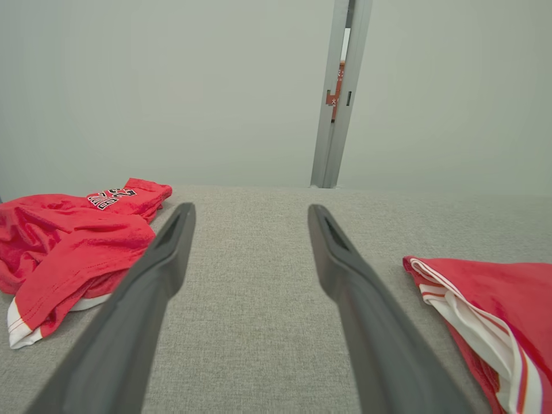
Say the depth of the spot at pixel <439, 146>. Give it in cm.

About 79.9 centimeters.

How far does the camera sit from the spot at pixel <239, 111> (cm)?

About 70.4 centimeters.

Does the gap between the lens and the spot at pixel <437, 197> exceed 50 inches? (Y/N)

N.

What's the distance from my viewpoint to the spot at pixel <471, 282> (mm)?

About 268 millimeters.

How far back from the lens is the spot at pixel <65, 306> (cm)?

About 21.3 centimeters.

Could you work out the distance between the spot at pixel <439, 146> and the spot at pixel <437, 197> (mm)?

About 361 millimeters.

